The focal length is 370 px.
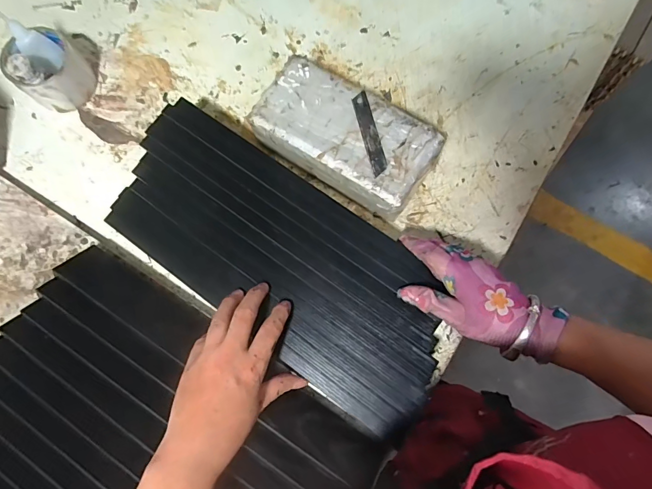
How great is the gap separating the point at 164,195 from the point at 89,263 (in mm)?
113

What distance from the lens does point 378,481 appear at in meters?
0.352

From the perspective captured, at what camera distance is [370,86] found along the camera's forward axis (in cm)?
50.2

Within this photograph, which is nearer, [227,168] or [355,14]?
[227,168]

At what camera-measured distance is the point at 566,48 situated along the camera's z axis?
50.4cm

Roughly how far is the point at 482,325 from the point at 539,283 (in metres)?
1.171

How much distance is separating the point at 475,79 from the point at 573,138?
3.656 feet

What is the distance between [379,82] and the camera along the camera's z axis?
502mm

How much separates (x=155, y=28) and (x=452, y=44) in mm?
417

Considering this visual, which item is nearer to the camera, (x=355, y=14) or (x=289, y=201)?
(x=289, y=201)

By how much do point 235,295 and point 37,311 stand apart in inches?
8.49

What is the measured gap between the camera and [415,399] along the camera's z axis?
36.6 cm

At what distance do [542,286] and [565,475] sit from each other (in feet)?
4.290

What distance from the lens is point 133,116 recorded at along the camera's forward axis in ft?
1.659

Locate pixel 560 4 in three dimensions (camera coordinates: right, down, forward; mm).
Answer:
(326, -333, 519)

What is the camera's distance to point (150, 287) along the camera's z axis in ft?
1.416

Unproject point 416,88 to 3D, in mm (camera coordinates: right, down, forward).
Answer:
(121, -209, 500)

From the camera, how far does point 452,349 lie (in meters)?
0.422

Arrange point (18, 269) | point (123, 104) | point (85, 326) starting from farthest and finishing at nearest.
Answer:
point (123, 104), point (18, 269), point (85, 326)

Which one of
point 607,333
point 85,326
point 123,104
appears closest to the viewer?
point 607,333

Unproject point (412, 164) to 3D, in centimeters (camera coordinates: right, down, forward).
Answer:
(9.3, -8.7, 40.5)

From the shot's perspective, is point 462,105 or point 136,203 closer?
point 136,203

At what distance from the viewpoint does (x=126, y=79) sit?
518mm
